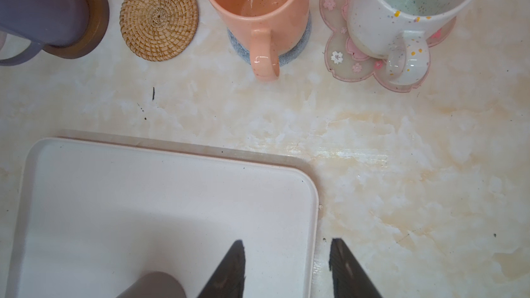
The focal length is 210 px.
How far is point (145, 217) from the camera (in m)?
0.269
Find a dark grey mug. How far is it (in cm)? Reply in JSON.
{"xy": [53, 12], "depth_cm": 24.6}
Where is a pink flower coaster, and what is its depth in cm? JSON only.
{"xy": [351, 65], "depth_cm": 25.5}
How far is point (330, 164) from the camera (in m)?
0.252
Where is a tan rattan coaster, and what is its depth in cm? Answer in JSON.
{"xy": [160, 17], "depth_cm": 28.0}
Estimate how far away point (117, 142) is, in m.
0.280
